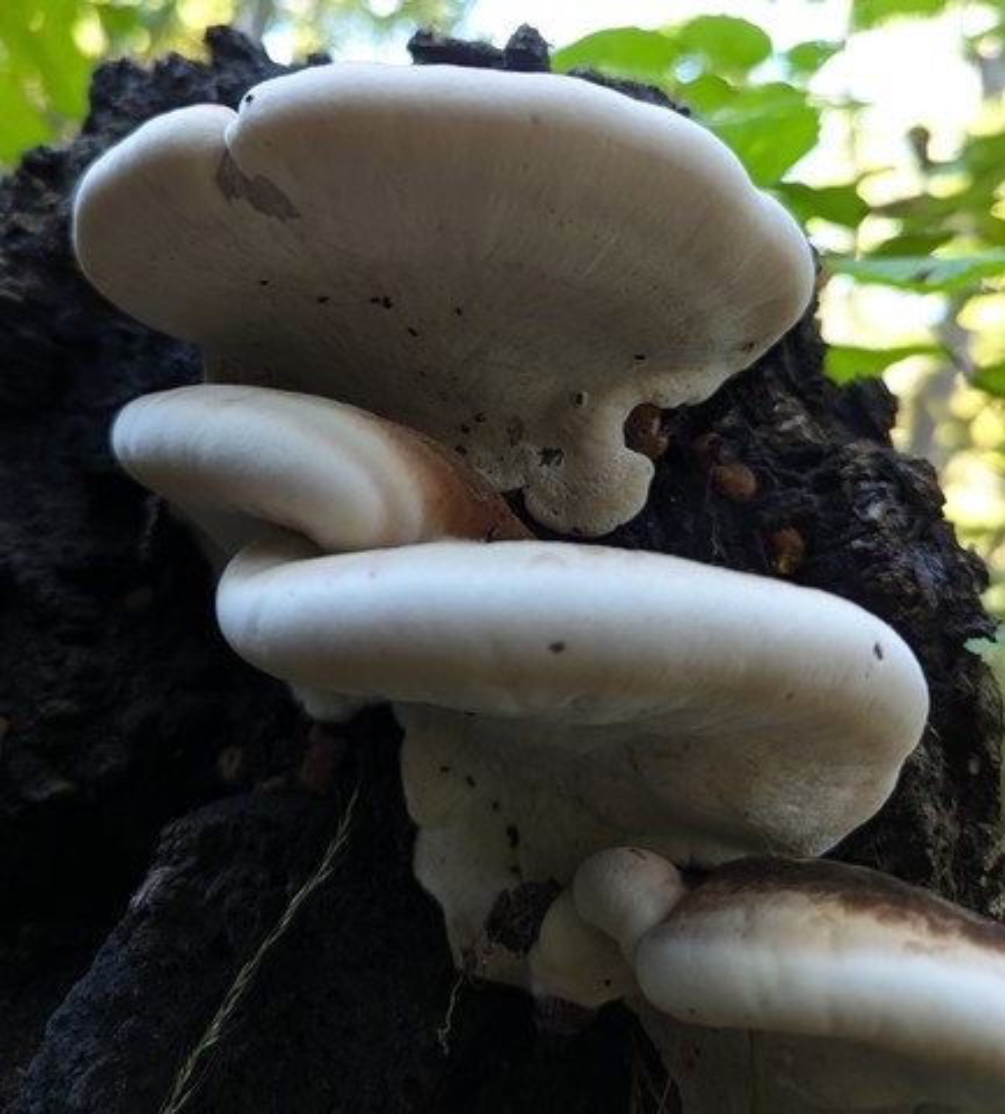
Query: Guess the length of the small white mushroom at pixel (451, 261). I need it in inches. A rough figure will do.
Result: 6
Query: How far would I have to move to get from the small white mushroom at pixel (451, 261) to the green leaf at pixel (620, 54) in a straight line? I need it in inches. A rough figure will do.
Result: 12
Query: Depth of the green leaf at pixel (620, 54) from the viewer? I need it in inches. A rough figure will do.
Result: 24
